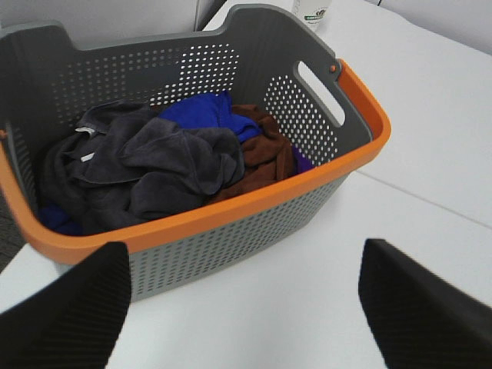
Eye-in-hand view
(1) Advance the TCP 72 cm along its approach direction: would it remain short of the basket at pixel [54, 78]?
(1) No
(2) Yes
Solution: 1
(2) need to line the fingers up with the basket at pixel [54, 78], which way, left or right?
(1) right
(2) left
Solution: 2
